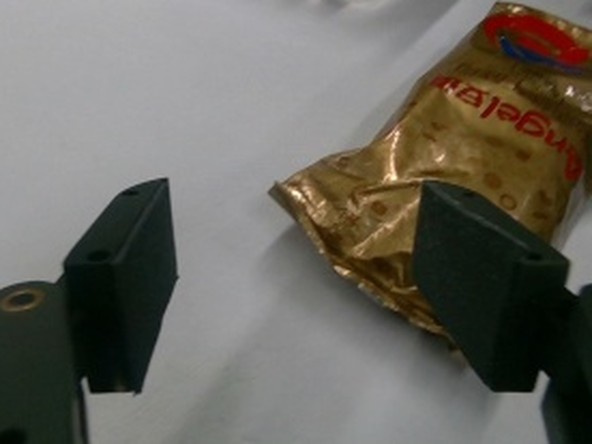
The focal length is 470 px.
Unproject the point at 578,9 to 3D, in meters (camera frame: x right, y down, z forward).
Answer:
(0.184, -0.139, 0.318)

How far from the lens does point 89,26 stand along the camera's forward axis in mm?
260

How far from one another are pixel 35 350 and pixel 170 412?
0.276 ft

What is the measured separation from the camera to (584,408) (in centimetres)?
7.0

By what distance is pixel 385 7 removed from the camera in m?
0.299

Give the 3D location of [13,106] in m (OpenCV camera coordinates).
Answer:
(-0.134, -0.055, 0.212)

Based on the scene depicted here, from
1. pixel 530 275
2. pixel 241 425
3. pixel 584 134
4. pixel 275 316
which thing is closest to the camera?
pixel 530 275

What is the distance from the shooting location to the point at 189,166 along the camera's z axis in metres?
0.198

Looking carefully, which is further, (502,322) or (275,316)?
(275,316)

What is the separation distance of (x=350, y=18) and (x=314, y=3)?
27mm

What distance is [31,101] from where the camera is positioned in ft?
0.706

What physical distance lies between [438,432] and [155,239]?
0.102 m

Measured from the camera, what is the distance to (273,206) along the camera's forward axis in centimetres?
18.8

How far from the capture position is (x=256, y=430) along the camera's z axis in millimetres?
134

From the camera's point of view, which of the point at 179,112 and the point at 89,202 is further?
the point at 179,112

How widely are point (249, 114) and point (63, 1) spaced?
0.156 m

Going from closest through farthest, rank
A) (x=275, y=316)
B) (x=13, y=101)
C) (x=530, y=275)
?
(x=530, y=275), (x=275, y=316), (x=13, y=101)

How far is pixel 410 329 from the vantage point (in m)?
0.160

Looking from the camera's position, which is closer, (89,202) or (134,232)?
(134,232)

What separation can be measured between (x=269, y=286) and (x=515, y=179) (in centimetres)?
9.2

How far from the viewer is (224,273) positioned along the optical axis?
16.6 cm

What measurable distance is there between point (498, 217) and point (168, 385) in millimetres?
104

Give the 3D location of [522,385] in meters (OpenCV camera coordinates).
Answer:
(0.040, 0.029, 0.084)
